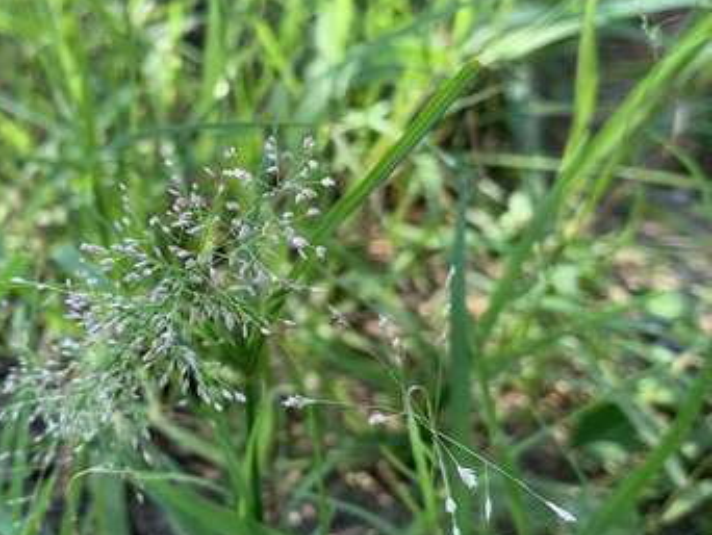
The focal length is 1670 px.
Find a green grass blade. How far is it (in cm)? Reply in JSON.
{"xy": [398, 150], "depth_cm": 43.4}
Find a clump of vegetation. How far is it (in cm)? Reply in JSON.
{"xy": [173, 300], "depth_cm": 43.9}
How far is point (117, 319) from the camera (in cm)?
43.6
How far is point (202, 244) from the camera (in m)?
0.449
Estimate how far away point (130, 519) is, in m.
0.588
